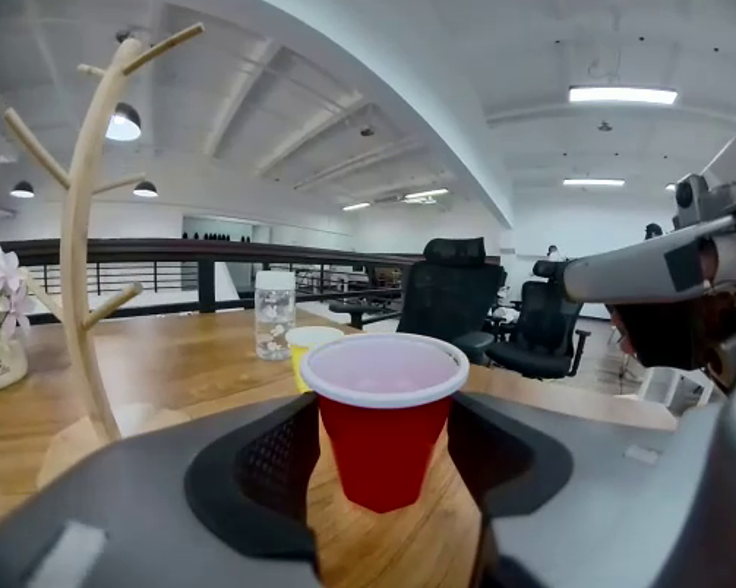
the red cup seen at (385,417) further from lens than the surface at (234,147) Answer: nope
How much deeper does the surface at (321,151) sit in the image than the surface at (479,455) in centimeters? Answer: It's 443 cm farther away.
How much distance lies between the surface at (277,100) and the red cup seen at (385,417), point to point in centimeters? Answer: I'd say 467 cm.
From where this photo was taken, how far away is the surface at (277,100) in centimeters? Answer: Approximately 291 cm.
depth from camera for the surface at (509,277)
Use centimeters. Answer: Close to 524 cm.
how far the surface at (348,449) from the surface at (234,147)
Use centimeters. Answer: It's about 644 cm.
